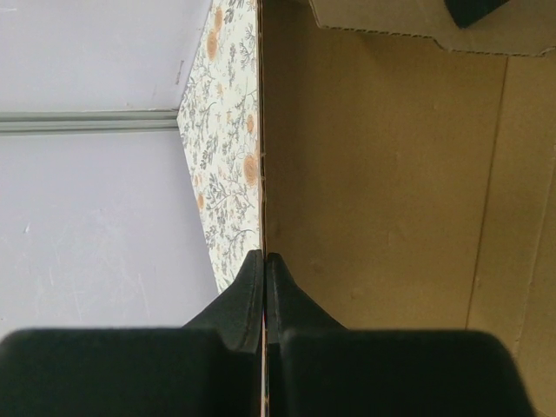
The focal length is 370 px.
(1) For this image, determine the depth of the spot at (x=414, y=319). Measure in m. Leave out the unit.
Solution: 0.177
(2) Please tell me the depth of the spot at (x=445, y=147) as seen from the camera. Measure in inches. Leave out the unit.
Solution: 6.6
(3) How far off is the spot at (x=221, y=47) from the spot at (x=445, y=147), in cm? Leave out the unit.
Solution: 40.4
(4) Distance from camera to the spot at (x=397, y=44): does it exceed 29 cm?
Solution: No.
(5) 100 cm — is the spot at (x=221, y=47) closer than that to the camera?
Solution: Yes.
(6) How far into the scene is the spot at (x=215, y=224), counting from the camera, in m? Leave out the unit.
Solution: 0.606
